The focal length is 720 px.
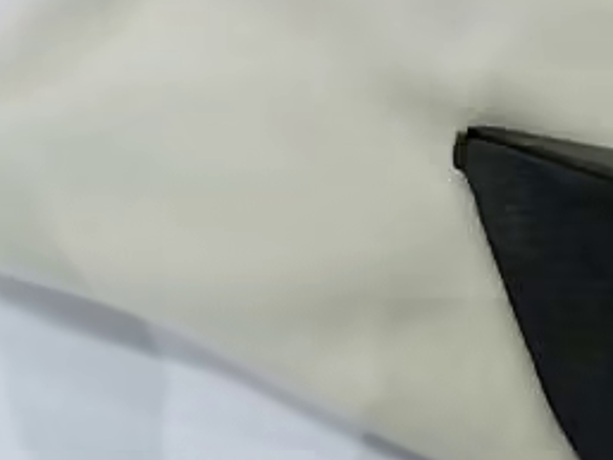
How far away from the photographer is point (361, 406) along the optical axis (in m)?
0.113

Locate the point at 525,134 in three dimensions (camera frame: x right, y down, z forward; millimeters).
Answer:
(27, -13, 99)

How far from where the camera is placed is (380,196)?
0.109 meters

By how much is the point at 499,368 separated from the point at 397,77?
1.68 inches

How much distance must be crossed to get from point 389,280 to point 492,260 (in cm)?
1.4

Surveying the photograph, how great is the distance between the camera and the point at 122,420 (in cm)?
12.5

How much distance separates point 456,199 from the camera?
0.106m

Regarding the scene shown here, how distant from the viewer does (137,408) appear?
0.409ft

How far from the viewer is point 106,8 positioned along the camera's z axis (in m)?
0.132

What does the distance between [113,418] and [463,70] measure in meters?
0.081

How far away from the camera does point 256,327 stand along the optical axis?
0.383 ft

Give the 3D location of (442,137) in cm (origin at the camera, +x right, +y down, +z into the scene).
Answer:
(1.9, -1.4, 10.9)

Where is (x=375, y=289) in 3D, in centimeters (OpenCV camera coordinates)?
(0.9, 0.8, 11.0)

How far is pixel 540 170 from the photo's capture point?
86mm

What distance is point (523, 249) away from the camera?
0.092 meters
